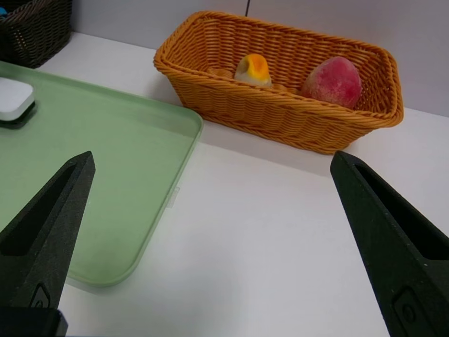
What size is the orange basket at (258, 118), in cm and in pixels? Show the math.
Physical size ≈ 29.0 cm
Opposite edges: (154, 57), (404, 111)
Size in the image = sqrt((404 - 154)^2 + (111 - 57)^2) = 256 px
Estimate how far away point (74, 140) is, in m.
0.396
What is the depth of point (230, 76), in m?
0.507
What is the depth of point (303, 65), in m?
0.478
